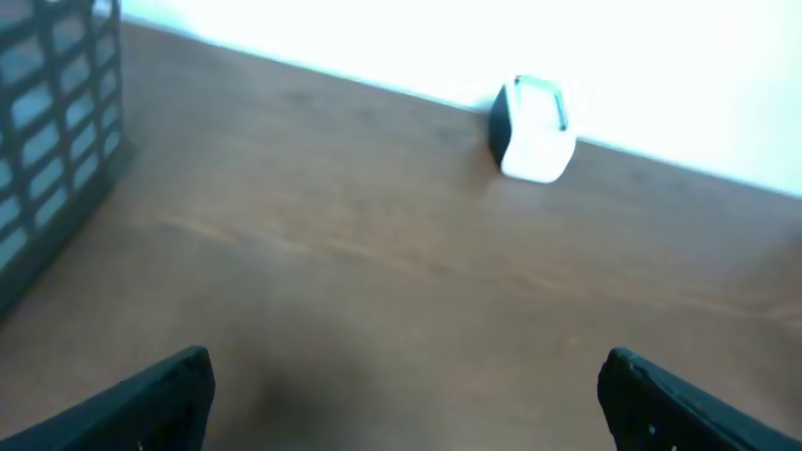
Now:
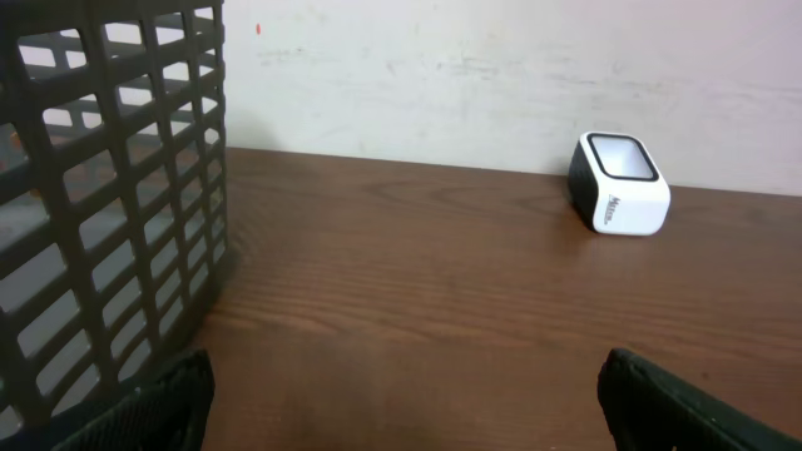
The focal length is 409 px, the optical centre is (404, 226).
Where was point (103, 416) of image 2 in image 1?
on the gripper
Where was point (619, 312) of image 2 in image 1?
[507, 247]
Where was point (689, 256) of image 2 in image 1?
[577, 205]
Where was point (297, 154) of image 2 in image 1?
[213, 45]
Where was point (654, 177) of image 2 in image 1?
[564, 127]
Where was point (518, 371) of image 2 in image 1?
[408, 290]
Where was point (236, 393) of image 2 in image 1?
[127, 291]
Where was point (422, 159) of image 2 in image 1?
[351, 74]
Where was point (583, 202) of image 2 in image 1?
[498, 142]
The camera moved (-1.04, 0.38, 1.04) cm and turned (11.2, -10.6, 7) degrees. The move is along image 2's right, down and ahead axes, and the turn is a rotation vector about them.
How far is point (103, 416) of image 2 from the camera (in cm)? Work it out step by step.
Match in image 1: it moves with the camera, so can't triangulate
Estimated depth ≈ 6.6 cm
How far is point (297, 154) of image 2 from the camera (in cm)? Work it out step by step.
Match in image 1: (213, 45)
Lens distortion: small
With the camera's turn undone = (213, 45) rotated by (-11.2, 10.6, -7) degrees = (293, 159)
Disparity in y = 159 - 154 = 5 px, too small to triangulate
Estimated depth ≈ 60.9 cm
